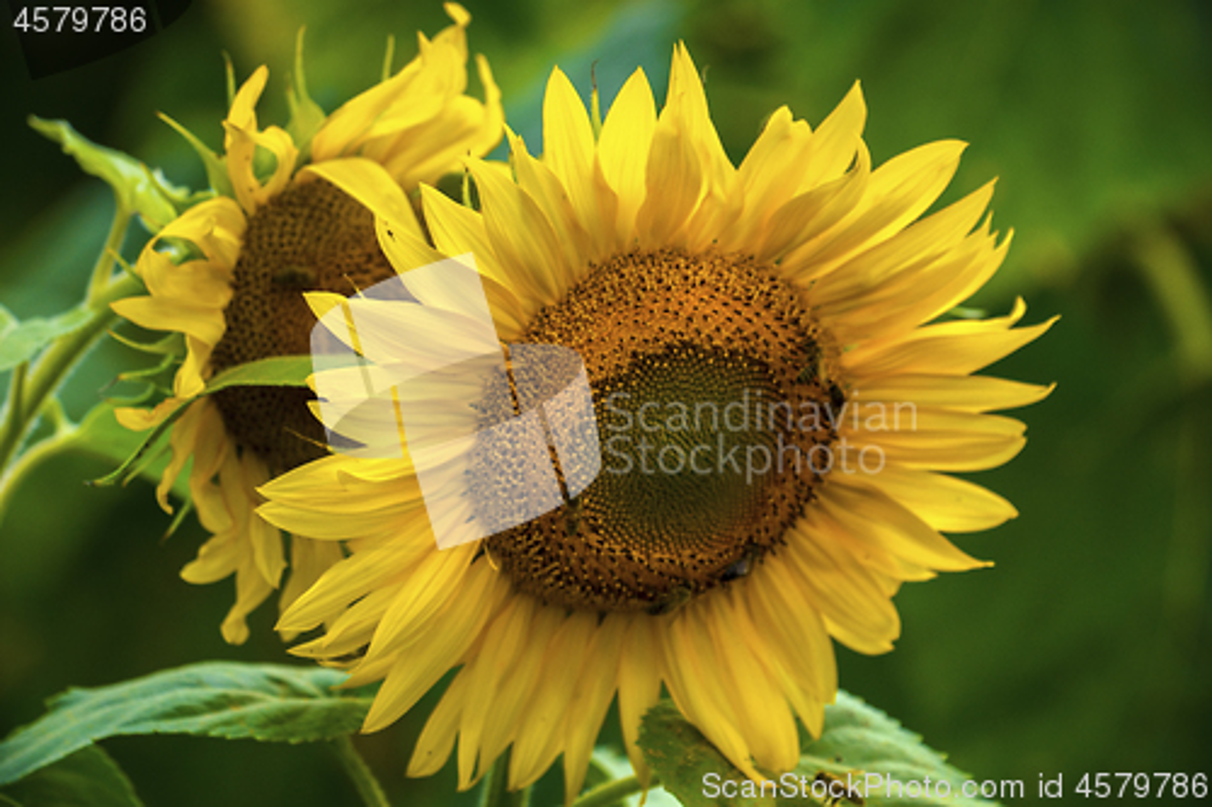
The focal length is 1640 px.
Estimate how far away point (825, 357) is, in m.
0.496
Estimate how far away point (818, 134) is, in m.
0.462
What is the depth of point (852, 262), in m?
0.487
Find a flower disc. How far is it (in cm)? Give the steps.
Position in the image: (675, 430)
Opposite edges: (612, 609), (738, 255)
Apparent span = √((738 − 612)² + (609 − 255)²) = 376 px
Physical span ≈ 11.0 cm
Depth = focal length × physical span / apparent span = 1640 × 11.0 / 376 = 48.0 cm
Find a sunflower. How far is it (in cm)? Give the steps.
Position in the image: (675, 468)
Opposite edges: (413, 774), (951, 141)
Apparent span = √((951 − 413)² + (774 − 141)²) = 831 px
Physical span ≈ 24.6 cm
Depth = focal length × physical span / apparent span = 1640 × 24.6 / 831 = 48.5 cm
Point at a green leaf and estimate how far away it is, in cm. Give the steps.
Position in the image: (221, 381)
Opposite edges: (90, 483), (309, 357)
Apparent span = √((309 − 90)² + (483 − 357)²) = 253 px
Physical span ≈ 7.1 cm
Depth = focal length × physical span / apparent span = 1640 × 7.1 / 253 = 46.0 cm
